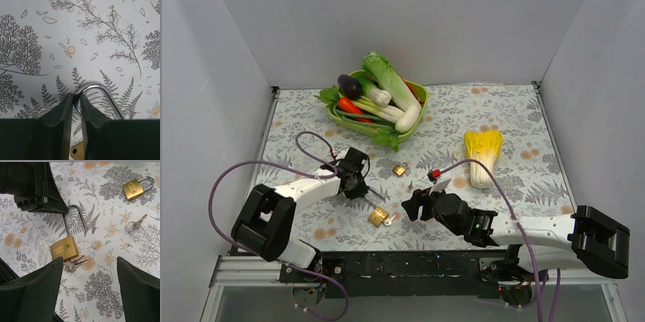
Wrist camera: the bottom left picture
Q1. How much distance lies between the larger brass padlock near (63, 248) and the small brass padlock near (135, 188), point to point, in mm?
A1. 185 millimetres.

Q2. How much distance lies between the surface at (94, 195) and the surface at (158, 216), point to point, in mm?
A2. 143 millimetres.

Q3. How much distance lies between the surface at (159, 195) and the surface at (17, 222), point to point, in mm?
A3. 366 millimetres.

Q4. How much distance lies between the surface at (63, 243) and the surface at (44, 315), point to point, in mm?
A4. 191 millimetres.

